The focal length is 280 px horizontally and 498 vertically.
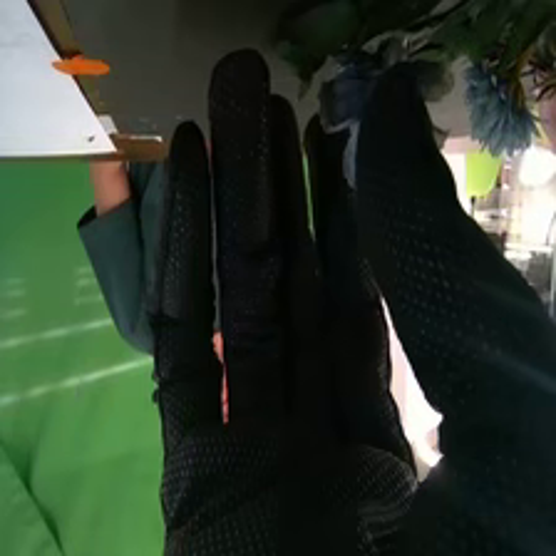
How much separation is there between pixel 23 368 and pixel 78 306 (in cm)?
20.6

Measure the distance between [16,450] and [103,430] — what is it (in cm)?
26.9

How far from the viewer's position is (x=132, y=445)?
1229mm

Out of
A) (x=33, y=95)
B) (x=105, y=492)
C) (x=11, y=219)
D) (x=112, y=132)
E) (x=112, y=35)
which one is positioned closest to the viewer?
(x=112, y=35)

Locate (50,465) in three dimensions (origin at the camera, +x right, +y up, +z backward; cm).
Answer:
(-89.6, -41.5, -108.4)

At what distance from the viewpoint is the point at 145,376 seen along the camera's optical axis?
1.222m

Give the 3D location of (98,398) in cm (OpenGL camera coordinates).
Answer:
(-74.6, -28.1, -113.7)

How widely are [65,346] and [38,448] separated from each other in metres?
0.240

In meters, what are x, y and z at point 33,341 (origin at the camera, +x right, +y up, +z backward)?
(-0.897, -0.133, -1.009)

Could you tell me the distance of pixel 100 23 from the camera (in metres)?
0.091

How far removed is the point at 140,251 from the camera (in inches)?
27.96

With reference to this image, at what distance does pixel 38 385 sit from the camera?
3.390 feet

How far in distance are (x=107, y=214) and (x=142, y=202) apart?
0.083 meters

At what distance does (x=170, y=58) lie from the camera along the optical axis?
116 mm

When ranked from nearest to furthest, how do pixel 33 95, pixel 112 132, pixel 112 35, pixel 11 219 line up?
1. pixel 112 35
2. pixel 33 95
3. pixel 112 132
4. pixel 11 219

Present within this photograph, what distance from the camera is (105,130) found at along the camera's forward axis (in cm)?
20.2

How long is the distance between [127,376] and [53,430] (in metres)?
0.272

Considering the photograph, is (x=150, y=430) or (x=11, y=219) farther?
(x=150, y=430)

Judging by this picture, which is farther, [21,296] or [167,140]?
[21,296]

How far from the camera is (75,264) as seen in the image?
1043 millimetres

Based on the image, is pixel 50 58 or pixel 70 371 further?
pixel 70 371

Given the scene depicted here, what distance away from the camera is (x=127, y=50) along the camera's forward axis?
107mm

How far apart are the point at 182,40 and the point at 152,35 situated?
1.0 cm
